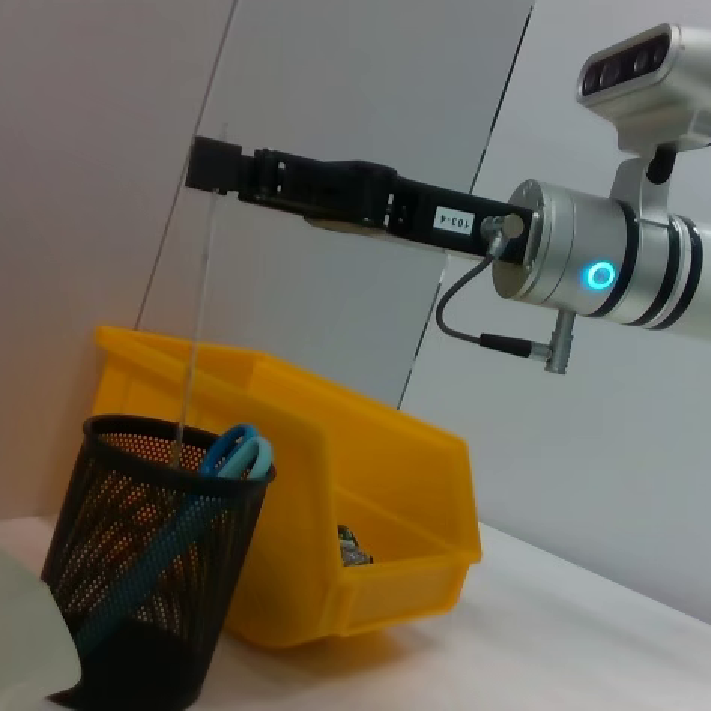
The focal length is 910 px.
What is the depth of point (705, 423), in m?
0.83
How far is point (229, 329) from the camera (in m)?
0.65
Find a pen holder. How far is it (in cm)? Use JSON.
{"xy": [146, 629], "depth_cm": 37.1}
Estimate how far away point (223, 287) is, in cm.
62.9
